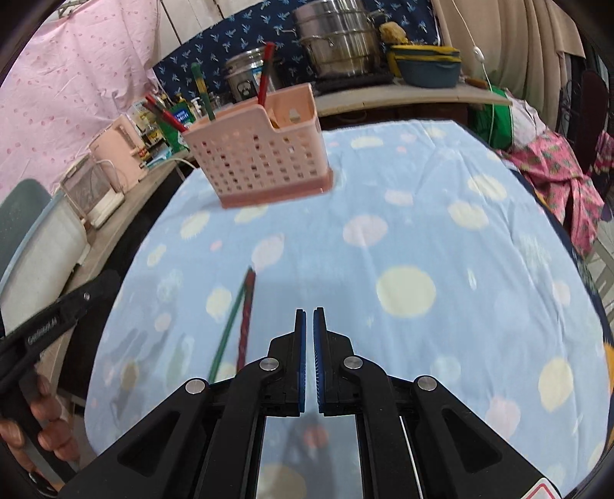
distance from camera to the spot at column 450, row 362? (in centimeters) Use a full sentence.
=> The estimated depth of the spot at column 450, row 362 from the camera is 14.4 cm.
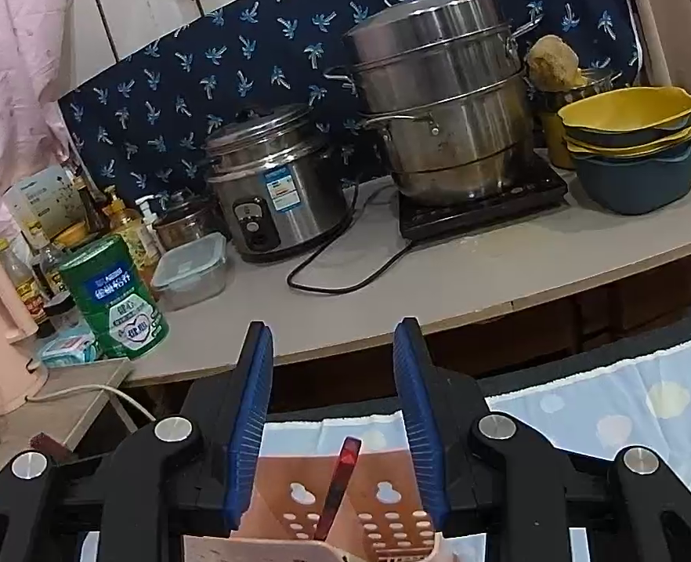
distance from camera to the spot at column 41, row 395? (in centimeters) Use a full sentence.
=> The estimated depth of the spot at column 41, row 395 from the camera is 66.1 cm.
